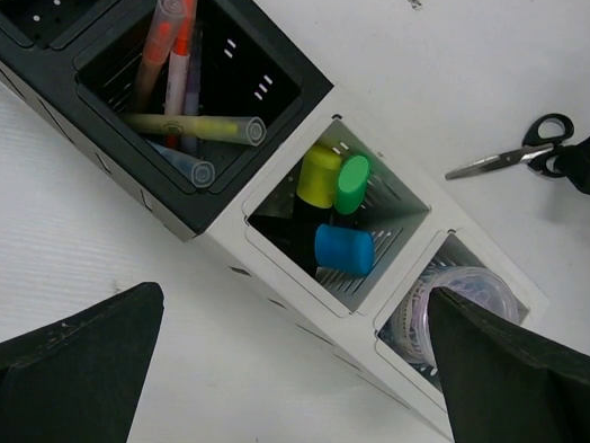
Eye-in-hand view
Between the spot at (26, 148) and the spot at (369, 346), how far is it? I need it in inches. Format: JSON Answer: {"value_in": 10.4}
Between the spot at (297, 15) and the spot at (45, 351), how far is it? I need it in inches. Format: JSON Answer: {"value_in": 13.7}
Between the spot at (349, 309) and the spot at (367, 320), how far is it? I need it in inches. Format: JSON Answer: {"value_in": 0.5}
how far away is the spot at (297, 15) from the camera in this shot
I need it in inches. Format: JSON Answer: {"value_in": 14.6}
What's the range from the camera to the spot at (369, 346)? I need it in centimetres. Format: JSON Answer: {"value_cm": 22.6}
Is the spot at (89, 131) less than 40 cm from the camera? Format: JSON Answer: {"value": true}
